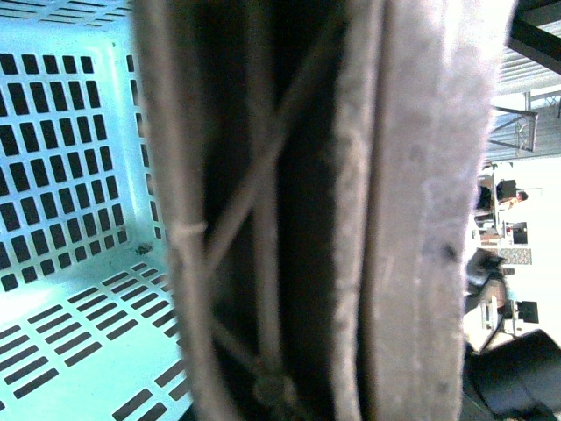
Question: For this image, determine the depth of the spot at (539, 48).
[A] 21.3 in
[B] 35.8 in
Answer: [A] 21.3 in

